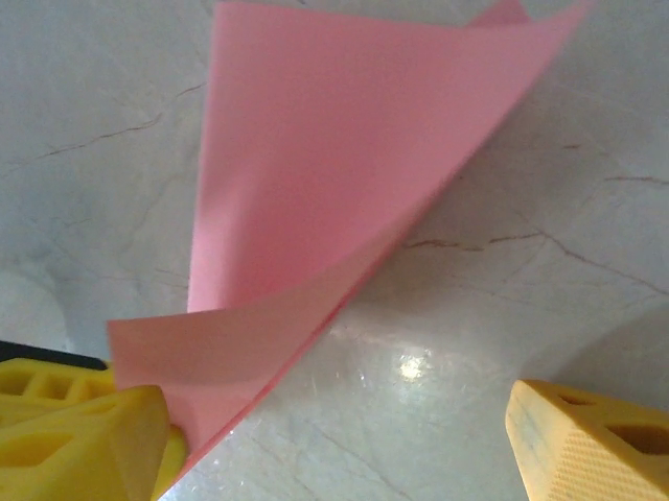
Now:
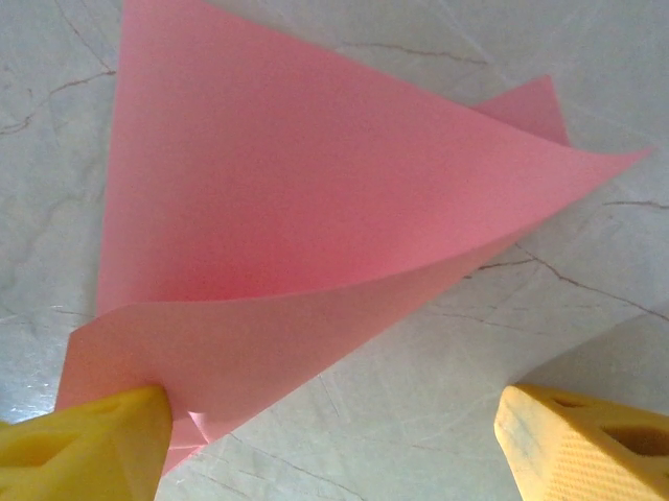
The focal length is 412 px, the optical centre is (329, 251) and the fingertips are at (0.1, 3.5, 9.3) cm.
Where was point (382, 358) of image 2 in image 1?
[404, 329]
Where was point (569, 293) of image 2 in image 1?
[576, 269]
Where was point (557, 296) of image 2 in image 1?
[565, 272]
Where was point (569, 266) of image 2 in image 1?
[574, 241]
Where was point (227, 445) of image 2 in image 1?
[268, 405]
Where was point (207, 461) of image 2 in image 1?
[252, 421]
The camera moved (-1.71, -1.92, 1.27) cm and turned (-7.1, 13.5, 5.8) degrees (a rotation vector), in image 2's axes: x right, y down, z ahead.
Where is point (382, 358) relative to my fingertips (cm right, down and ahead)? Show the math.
Same point in image 1: (404, 329)
Lens distortion: small
Without the rotation = (404, 329) rotated by (7.1, -13.5, -5.8) degrees = (310, 273)
Disparity in y = 273 - 358 = -85 px
Pixels from centre = 273 - 251 = 22 px
Depth = (focal length · move down - pixels from centre · move ahead) / disparity = (412 · (-1.92) - 22 · 1.27) / (-85) = (-791.04 - 27.94) / (-85) = -818.98 / (-85) = 9.6 cm
Right of the camera = (x - centre x) · depth / focal length = (382 - 329) · 9.6 / 412 = 1.2 cm
Down from the camera = (y - centre y) · depth / focal length = (358 - 251) · 9.6 / 412 = 2.5 cm
From the fingertips = (right, down, depth) - fingertips = (1.2, 2.5, 9.6) - (0.1, 3.5, 9.3) = (1.1, -1.0, 0.3) cm
Would closing now pinch that exact spot? maybe
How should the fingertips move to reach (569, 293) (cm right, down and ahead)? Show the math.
Same point in image 1: (576, 269)
Lens distortion: small
Without the rotation = (576, 269) rotated by (7.1, -13.5, -5.8) degrees = (457, 200)
Disparity in x = 457 - 569 = -112 px
Pixels from centre = 457 - 329 = 128 px
Depth = (focal length · move right - pixels from centre · move ahead) / disparity = (412 · (-1.71) - 128 · 1.27) / (-112) = (-704.52 - 162.56) / (-112) = -867.08 / (-112) = 7.7 cm
Right of the camera = (x - centre x) · depth / focal length = (569 - 329) · 7.7 / 412 = 4.5 cm
Down from the camera = (y - centre y) · depth / focal length = (293 - 251) · 7.7 / 412 = 0.8 cm
From the fingertips = (right, down, depth) - fingertips = (4.5, 0.8, 7.7) - (0.1, 3.5, 9.3) = (4.4, -2.7, -1.6) cm
Would closing now pinch that exact spot? no
